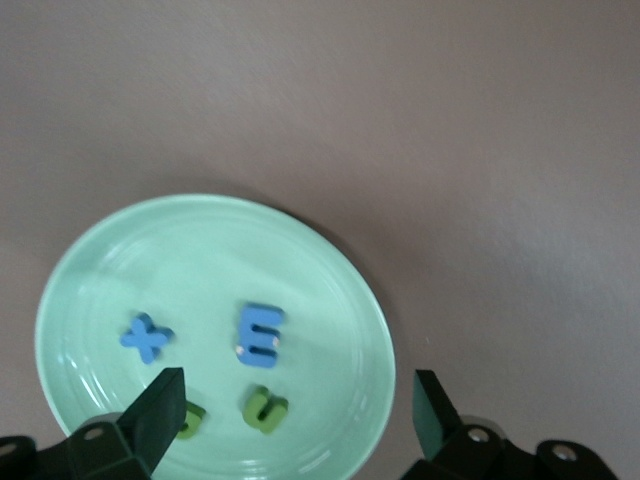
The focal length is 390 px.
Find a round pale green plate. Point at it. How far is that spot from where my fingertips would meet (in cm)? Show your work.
Where the fingertips would meet: pixel (298, 390), depth: about 16.4 cm
Round pale green plate: pixel (210, 240), depth: about 21.7 cm
Ahead = object depth - fingertip depth = 21.7 - 16.4 = 5.3 cm
Right of the fingertips: about -5.3 cm
Down from the fingertips: about -6.4 cm
Distance = sqrt(ahead^2 + right^2 + down^2) = sqrt(5.3^2 + (-5.3)^2 + (-6.4)^2) = 9.9 cm
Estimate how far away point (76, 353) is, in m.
0.229
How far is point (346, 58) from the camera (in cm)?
19.7
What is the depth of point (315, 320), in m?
0.228
